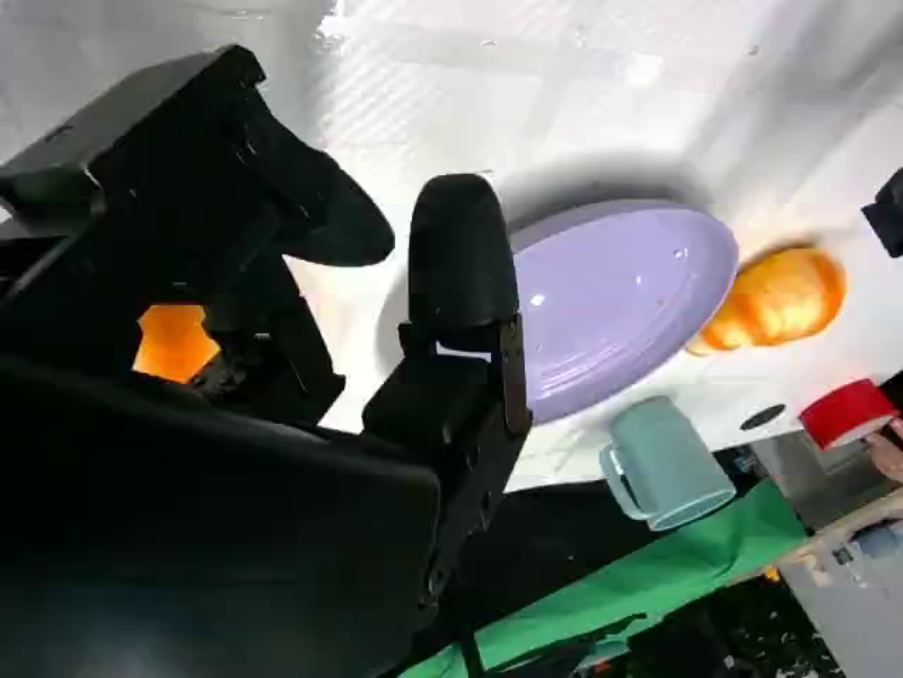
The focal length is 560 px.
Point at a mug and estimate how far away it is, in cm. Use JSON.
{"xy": [679, 483], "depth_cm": 43.8}
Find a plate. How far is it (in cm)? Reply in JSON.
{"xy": [622, 278], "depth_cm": 31.2}
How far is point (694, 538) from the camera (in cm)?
100.0
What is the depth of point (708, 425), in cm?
61.9
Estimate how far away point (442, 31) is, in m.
0.170
